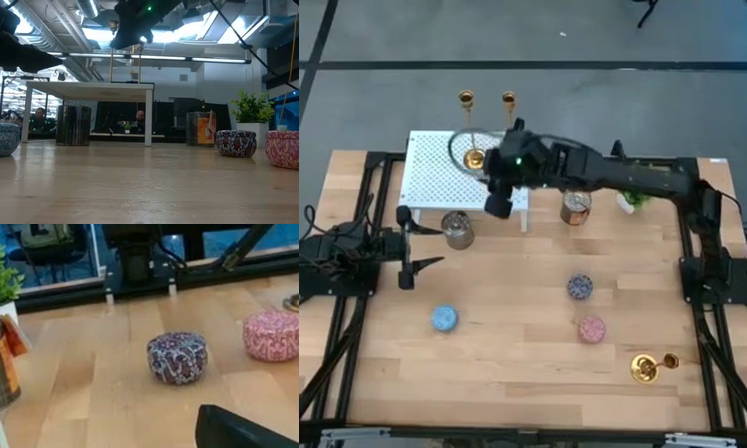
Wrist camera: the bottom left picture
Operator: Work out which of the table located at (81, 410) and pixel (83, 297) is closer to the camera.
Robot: the table located at (81, 410)
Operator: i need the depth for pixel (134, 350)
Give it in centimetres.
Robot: It's about 56.5 centimetres away.
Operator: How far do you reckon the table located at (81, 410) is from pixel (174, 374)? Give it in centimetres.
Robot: Straight line: 10.5 centimetres.
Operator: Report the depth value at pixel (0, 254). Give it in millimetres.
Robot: Estimated at 582 millimetres.
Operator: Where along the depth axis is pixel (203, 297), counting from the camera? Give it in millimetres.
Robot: Close to 721 millimetres.
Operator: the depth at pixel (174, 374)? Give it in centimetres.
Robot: Approximately 45.8 centimetres.
